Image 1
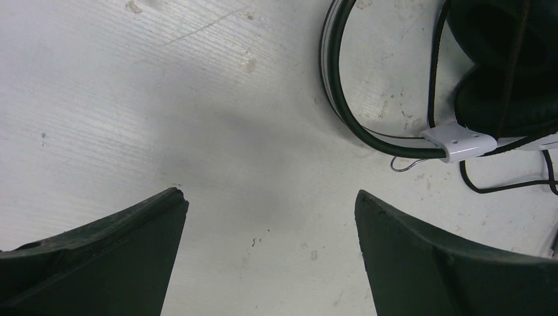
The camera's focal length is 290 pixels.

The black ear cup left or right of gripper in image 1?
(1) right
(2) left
1
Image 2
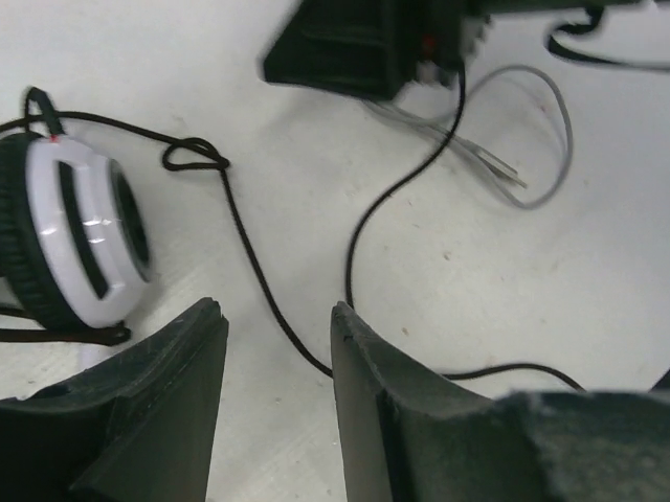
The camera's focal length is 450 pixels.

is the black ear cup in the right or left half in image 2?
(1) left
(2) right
1
